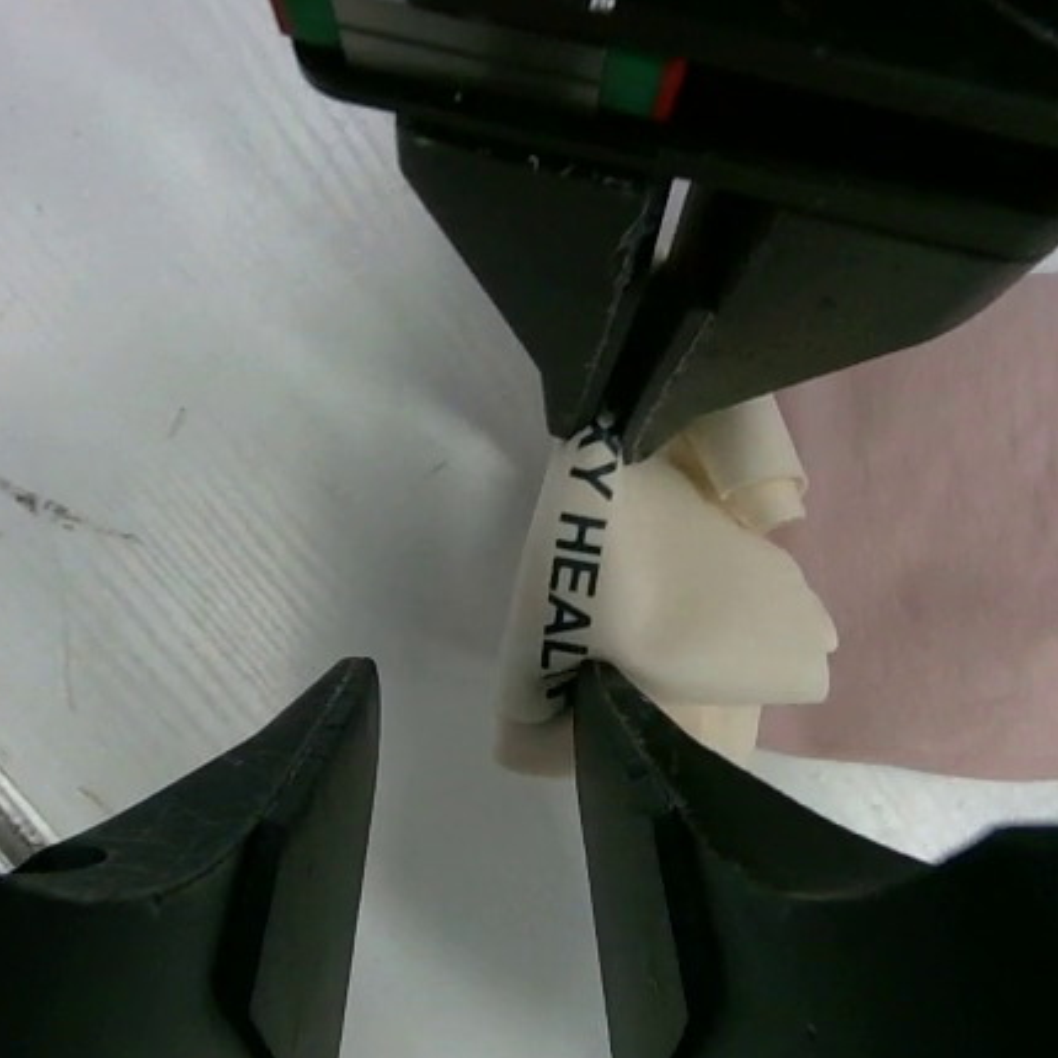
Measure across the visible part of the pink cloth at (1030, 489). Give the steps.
Real size ~ 9.9 cm
Edge pixels: (1013, 779), (1043, 278)
Size in pixels = sqrt((1043 - 1013)**2 + (779 - 278)**2) = 502 px
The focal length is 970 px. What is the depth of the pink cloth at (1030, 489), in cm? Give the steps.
Depth = focal length * real size / size in pixels = 970 * 9.9 / 502 = 19.1 cm
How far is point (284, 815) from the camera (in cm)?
8.7
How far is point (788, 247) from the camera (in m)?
0.08
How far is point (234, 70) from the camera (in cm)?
17.3
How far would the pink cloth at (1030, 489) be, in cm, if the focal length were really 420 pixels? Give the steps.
Depth = focal length * real size / size in pixels = 420 * 9.9 / 502 = 8.3 cm
